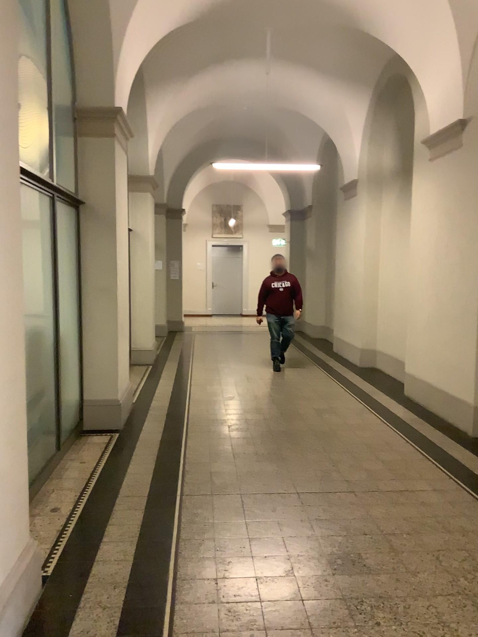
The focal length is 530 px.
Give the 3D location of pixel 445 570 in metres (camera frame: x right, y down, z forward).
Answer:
(1.09, 1.35, 2.77)

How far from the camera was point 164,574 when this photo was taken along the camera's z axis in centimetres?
268

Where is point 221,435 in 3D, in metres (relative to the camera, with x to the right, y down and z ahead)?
(-0.15, 1.14, 4.88)

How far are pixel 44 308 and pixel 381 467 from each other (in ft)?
9.52

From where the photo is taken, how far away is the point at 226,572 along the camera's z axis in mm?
2703

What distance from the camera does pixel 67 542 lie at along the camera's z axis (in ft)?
9.75

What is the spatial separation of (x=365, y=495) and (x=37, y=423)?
2471 mm

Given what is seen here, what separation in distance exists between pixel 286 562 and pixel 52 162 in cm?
339

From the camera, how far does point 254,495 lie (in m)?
3.63

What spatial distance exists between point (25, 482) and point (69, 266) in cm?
236

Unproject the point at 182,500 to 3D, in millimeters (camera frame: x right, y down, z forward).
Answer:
(-376, 1262, 3539)

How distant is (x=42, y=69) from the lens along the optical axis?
3.87m

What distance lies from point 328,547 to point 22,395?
1.85m

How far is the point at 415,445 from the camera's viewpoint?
15.1 ft

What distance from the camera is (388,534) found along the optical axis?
3102 mm

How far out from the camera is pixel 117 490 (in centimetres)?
368

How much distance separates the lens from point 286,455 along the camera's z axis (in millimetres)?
4383
